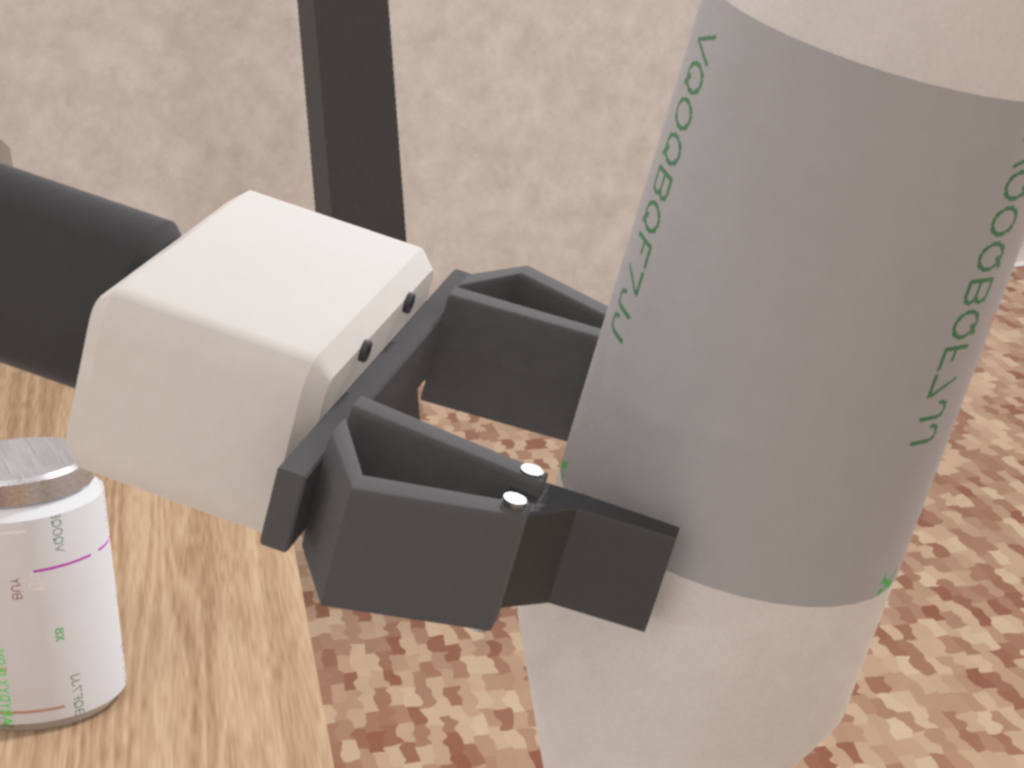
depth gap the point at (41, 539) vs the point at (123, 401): 64.3 cm.
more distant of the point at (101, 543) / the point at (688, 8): The point at (688, 8).
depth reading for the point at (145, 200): 471.7 cm.
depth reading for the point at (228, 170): 478.8 cm.
